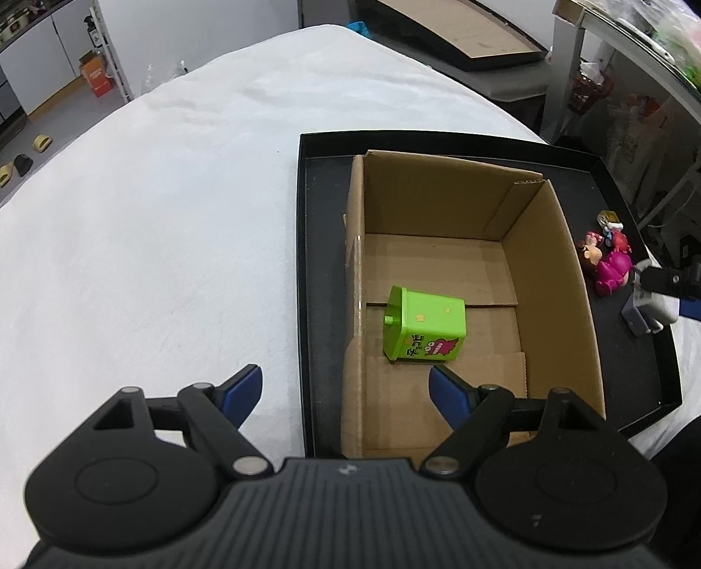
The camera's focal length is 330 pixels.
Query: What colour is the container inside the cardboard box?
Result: Bright green.
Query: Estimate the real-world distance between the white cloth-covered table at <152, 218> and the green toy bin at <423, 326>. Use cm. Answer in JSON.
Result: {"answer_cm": 29.8}
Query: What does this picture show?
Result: A two-fingered gripper is over a white-covered table, where an open cardboard box with a small container inside sits in a black tray beside some small toys.
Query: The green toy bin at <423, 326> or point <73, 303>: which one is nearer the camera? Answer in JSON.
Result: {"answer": "green toy bin at <423, 326>"}
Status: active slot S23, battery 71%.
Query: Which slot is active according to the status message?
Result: S23
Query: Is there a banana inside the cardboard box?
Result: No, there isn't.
